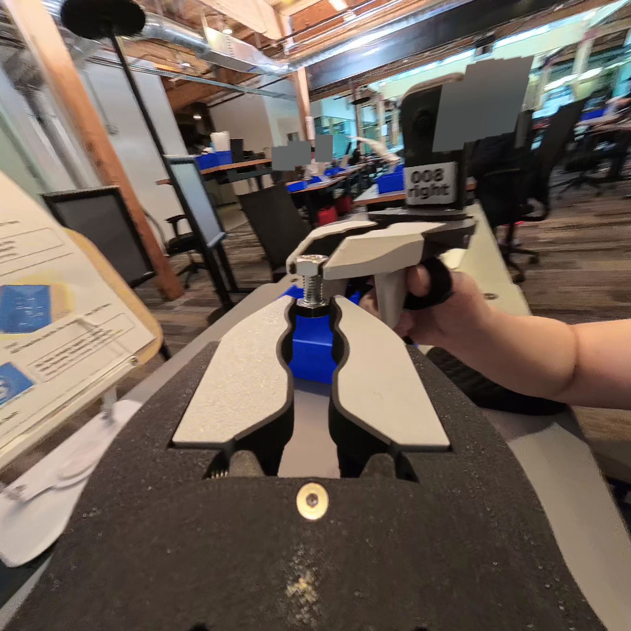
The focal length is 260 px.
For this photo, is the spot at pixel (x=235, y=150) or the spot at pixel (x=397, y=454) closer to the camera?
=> the spot at pixel (x=397, y=454)
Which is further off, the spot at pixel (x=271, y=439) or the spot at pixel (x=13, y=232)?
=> the spot at pixel (x=13, y=232)
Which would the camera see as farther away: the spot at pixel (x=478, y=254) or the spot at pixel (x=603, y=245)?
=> the spot at pixel (x=603, y=245)
